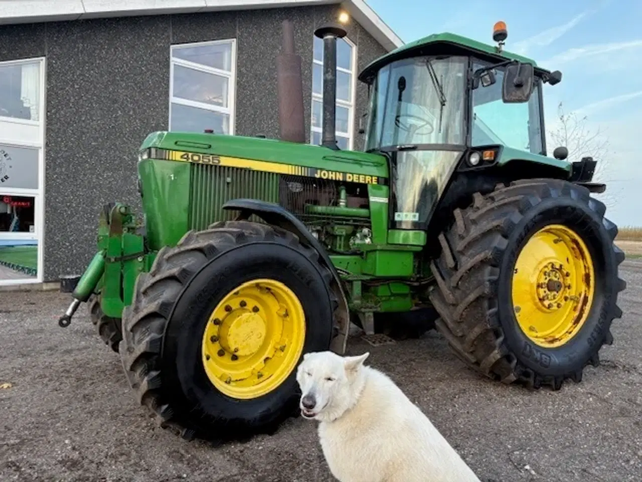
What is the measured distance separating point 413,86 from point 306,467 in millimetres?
3119

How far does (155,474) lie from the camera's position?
245 centimetres

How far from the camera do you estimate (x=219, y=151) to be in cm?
353

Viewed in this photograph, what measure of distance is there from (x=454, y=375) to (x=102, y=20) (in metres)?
7.71

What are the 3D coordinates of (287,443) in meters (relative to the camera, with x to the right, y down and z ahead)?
(-0.19, 1.15, 2.81)

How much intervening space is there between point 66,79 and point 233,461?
728cm

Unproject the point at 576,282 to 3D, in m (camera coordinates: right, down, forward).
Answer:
(2.23, 0.36, 4.32)

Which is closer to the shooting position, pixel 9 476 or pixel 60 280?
pixel 9 476

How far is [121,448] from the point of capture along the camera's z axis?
2701mm

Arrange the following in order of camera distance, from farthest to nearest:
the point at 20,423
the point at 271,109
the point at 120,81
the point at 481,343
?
the point at 271,109
the point at 120,81
the point at 481,343
the point at 20,423

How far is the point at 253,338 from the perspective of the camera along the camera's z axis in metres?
2.97

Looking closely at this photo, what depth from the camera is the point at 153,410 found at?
8.58ft

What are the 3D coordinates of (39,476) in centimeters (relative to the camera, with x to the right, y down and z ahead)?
(-137, 114, 239)

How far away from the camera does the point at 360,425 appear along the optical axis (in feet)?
6.66

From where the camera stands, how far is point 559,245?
4.27 metres

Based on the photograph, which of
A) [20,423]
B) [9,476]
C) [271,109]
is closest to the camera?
[9,476]

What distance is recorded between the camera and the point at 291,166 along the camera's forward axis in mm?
3814

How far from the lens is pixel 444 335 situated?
3799 millimetres

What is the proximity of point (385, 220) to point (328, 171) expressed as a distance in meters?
0.65

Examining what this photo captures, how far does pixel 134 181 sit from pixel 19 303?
266 cm

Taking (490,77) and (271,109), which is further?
(271,109)

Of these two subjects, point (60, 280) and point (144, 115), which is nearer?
point (60, 280)

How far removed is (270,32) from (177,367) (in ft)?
28.5
